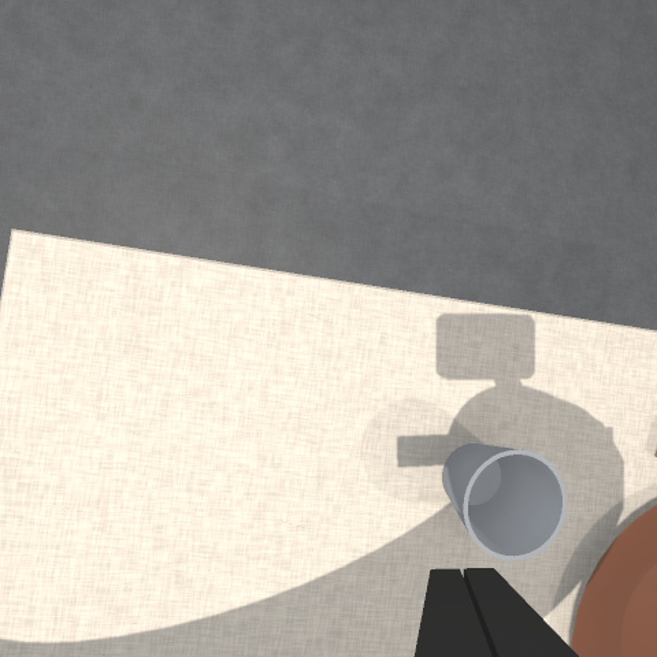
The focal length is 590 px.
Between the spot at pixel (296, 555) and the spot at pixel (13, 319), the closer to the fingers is the spot at pixel (296, 555).
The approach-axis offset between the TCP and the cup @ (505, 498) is 30.6 cm.
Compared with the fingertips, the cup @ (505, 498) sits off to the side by 7.2 cm right.
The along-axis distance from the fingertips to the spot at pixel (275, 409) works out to 29.3 cm.
